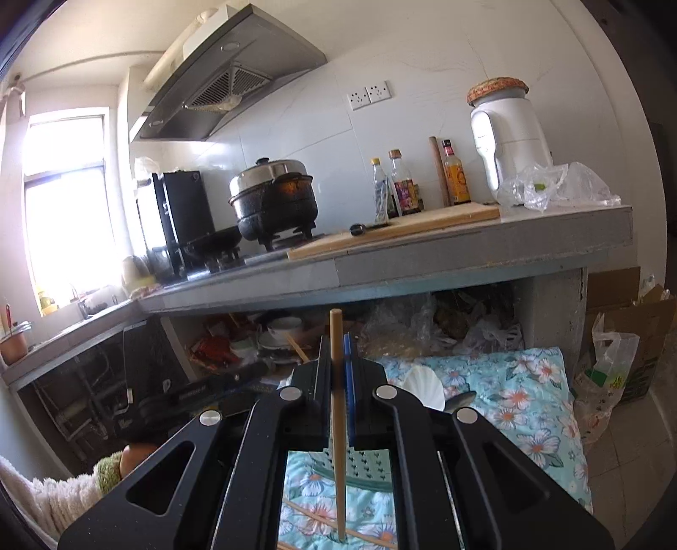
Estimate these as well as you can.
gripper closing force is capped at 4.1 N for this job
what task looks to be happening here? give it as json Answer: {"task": "picking up or moving thin wooden sticks", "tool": "black two-jaw gripper", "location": "over a blue floral cloth in a kitchen"}
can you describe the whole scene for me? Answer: it's a kitchen seen through a wide lens, with a long counter holding a pot on a stove, some bottles, a cutting board and a white container with a brown lid. in front, a black gripper holds a wooden stick upright over a blue floral cloth. there's a bright window on the left, a range hood above the stove, and plastic bags and a cardboard box on the right.
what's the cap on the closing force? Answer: 4.1 N
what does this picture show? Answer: a black gripper holding a thin wooden stick, possibly a chopstick, over a flowery blue cloth in a kitchen.
what is distance of the spot at pixel (x=147, y=158) to the camera
In m, please. Digits only. Answer: 1.218
What's the distance between the spot at pixel (x=405, y=425) and the point seen at (x=360, y=466)? In m, please. Digits only. Answer: 0.278
What's the z-distance of the spot at pixel (x=192, y=152) from the camera? In m, please. Digits only. Answer: 1.321
